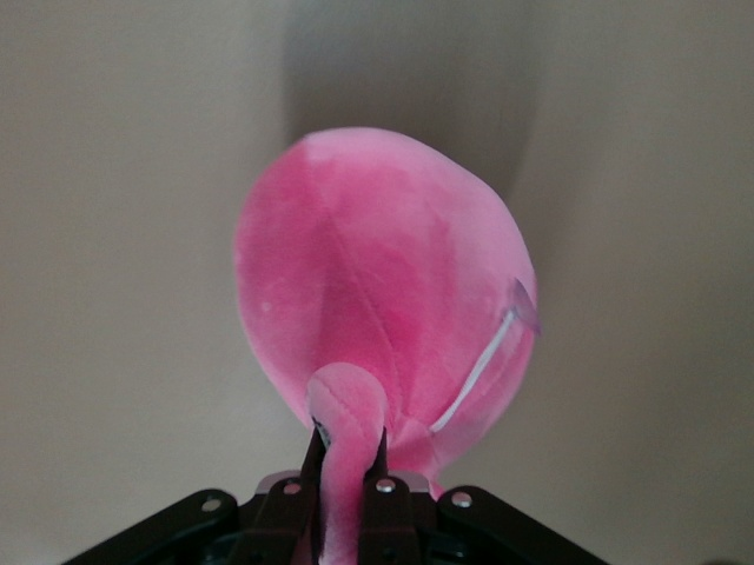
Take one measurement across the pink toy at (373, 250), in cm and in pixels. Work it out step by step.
Actual span ≈ 14.5 cm
Endpoints: (334, 129), (443, 465)
Span in the image = √((443 − 334)² + (465 − 129)²) = 353 px
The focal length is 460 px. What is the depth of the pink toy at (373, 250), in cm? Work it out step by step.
Distance = focal length × actual span / span in the image = 460 × 14.5 / 353 = 18.9 cm
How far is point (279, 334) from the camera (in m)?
0.181
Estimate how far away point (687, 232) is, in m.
0.365
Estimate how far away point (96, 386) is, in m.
0.391
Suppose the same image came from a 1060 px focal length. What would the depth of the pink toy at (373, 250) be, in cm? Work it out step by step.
Distance = focal length × actual span / span in the image = 1060 × 14.5 / 353 = 43.5 cm
